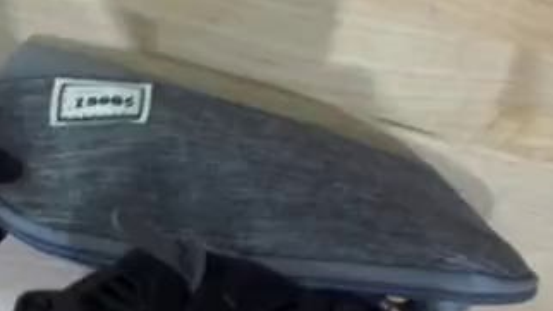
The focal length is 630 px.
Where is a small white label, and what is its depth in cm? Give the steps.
Location: (93, 102)
Edges: (52, 102), (150, 102)
Apparent size = 150 − 52 = 98 px
Actual size ≈ 3.7 cm
Depth = focal length × actual size / apparent size = 630 × 3.7 / 98 = 23.8 cm
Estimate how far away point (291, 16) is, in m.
0.26
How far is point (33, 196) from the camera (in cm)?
21.7
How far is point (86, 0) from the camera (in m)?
0.26
